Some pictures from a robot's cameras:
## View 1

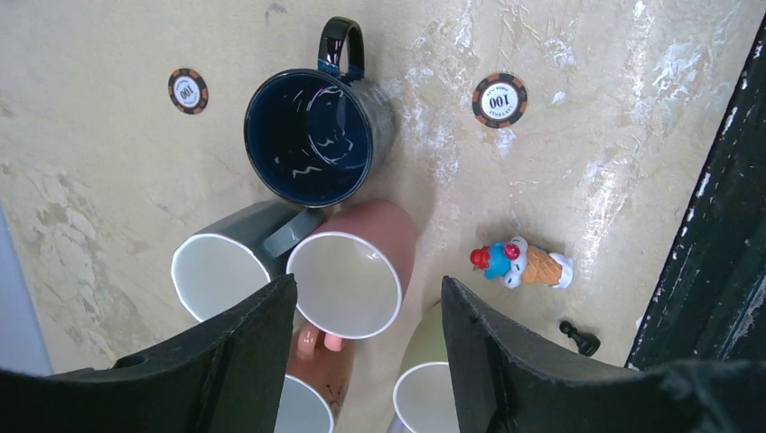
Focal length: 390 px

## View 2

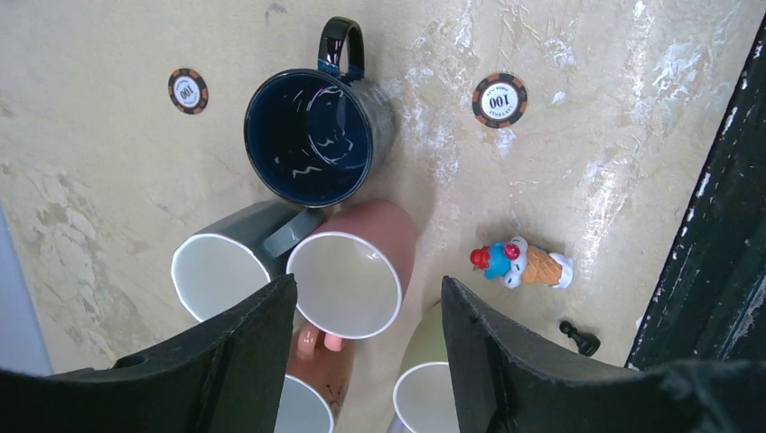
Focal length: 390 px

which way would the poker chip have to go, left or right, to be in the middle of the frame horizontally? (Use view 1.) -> Left.
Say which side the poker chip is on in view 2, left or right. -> Right.
